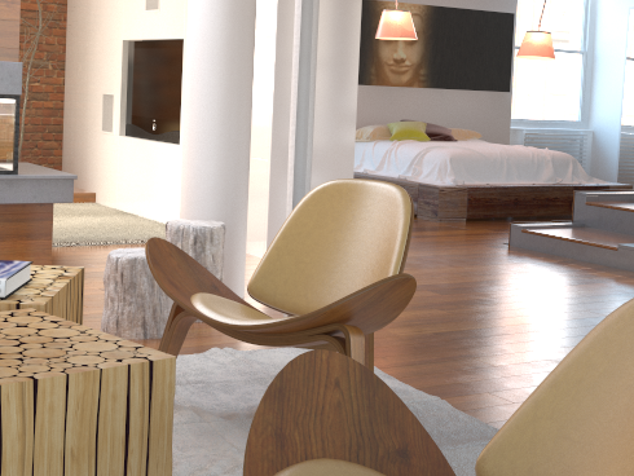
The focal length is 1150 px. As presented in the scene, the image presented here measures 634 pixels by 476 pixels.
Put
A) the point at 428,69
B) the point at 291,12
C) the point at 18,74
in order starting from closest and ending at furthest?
1. the point at 18,74
2. the point at 291,12
3. the point at 428,69

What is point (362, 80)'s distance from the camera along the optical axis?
1135 cm

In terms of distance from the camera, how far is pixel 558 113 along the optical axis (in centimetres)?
1313

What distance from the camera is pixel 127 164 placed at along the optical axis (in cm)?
865

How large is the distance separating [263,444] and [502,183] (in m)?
7.98

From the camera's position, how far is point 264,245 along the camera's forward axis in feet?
22.6

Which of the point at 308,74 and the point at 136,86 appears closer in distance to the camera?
the point at 308,74

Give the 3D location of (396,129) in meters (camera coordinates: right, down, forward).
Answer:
(0.74, -1.00, 10.57)

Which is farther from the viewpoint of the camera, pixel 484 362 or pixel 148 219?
pixel 148 219

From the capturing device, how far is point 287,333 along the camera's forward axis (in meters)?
3.40

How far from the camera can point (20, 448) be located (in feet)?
6.65

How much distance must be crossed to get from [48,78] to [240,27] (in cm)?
474

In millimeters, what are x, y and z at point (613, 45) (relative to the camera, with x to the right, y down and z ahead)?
(3399, -2198, 12969)

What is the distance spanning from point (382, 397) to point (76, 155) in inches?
302

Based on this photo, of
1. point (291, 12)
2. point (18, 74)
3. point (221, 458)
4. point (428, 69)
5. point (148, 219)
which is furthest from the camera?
point (428, 69)

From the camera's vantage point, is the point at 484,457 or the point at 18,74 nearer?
the point at 484,457

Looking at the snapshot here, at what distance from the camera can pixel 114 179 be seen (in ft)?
29.1

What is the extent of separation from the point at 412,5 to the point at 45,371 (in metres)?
9.92

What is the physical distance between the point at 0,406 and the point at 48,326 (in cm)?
47

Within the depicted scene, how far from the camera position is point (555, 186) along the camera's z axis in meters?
9.81

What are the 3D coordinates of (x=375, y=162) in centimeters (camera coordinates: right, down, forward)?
(53, -69, 1039)

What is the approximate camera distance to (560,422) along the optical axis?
2061 mm

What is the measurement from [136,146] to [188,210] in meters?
3.14
